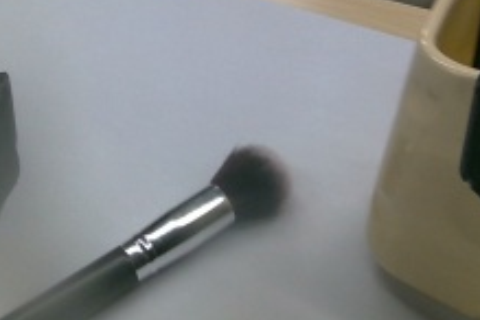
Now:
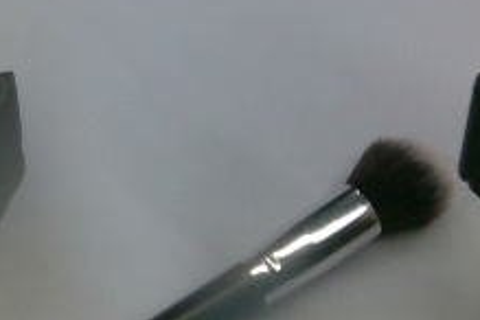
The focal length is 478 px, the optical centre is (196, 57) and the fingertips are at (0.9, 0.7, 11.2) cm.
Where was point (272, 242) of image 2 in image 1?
[147, 226]
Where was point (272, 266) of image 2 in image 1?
[144, 246]
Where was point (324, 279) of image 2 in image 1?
[190, 258]
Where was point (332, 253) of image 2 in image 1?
[192, 235]
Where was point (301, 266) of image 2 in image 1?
[168, 246]
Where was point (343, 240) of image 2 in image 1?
[202, 225]
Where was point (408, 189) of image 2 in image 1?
[258, 185]
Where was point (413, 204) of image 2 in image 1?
[262, 197]
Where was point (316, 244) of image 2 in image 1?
[181, 228]
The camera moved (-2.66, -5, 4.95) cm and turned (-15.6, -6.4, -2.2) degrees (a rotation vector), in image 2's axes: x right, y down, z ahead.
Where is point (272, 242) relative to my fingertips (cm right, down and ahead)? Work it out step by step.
Match in image 1: (147, 226)
Lens distortion: small
Without the rotation = (147, 226) rotated by (15.6, 6.4, 2.2) degrees = (198, 88)
Disparity in y = 88 - 242 = -154 px
Pixels from centre = 88 - 57 = 31 px
Depth = (focal length * move down - pixels from centre * move ahead) / disparity = (478 * (-5) - 31 * 4.95) / (-154) = (-2390 - 153.45) / (-154) = -2543.45 / (-154) = 16.5 cm
Right of the camera = (x - centre x) * depth / focal length = (272 - 196) * 16.5 / 478 = 2.6 cm
Down from the camera = (y - centre y) * depth / focal length = (242 - 57) * 16.5 / 478 = 6.4 cm
From the fingertips = (right, down, depth) - fingertips = (2.6, 6.4, 16.5) - (0.9, 0.7, 11.2) = (1.7, 5.7, 5.3) cm
Would closing now pinch that exact spot? no
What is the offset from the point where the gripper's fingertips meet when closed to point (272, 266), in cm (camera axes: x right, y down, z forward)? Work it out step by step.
Match in image 1: (144, 246)
Lens distortion: small
Without the rotation = (144, 246) rotated by (15.6, 6.4, 2.2) degrees = (195, 105)
Disparity in y = 105 - 266 = -161 px
Pixels from centre = 105 - 57 = 48 px
Depth = (focal length * move down - pixels from centre * move ahead) / disparity = (478 * (-5) - 48 * 4.95) / (-161) = (-2390 - 237.6) / (-161) = -2627.6 / (-161) = 16.3 cm
Right of the camera = (x - centre x) * depth / focal length = (272 - 196) * 16.3 / 478 = 2.6 cm
Down from the camera = (y - centre y) * depth / focal length = (266 - 57) * 16.3 / 478 = 7.1 cm
From the fingertips = (right, down, depth) - fingertips = (2.6, 7.1, 16.3) - (0.9, 0.7, 11.2) = (1.7, 6.4, 5.1) cm
Would closing now pinch that exact spot? no
